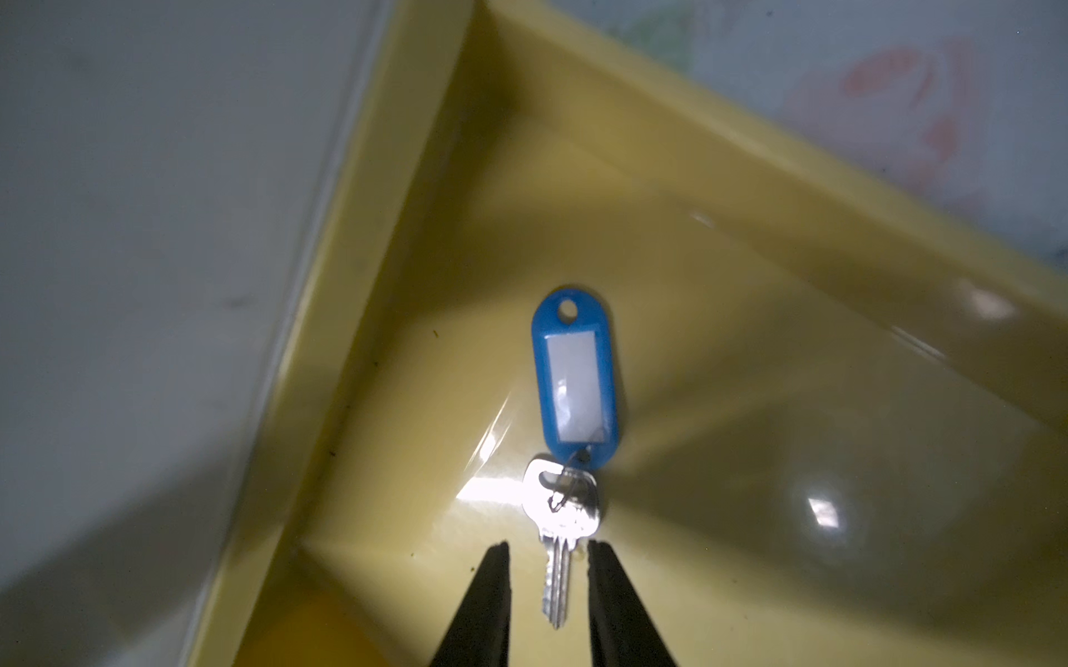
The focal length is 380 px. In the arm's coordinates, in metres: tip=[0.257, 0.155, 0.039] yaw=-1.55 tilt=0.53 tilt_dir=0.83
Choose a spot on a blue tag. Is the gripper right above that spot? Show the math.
Blue tag: at (574, 376)
Where the gripper would land: (570, 515)
Error right in the picture ≈ 0.002 m
Error up in the picture ≈ 0.042 m
Picture right, in the arm's axes = (cos(yaw), sin(yaw)) = (cos(-1.55), sin(-1.55)) = (0.021, -1.000)
Picture up, in the arm's axes = (-sin(yaw), cos(yaw)) = (1.000, 0.021)
Move = error right * picture right + error up * picture up = 0.002 * (0.021, -1.000) + 0.042 * (1.000, 0.021) = (0.042, -0.001) m
Goal = tip + move = (0.257, 0.155) + (0.042, -0.001) = (0.299, 0.154) m
Length of the move = sqrt(0.042^2 + (-0.001)^2) = 0.042 m
Lined up (within 0.02 m)? 0.042 >= 0.02, so no
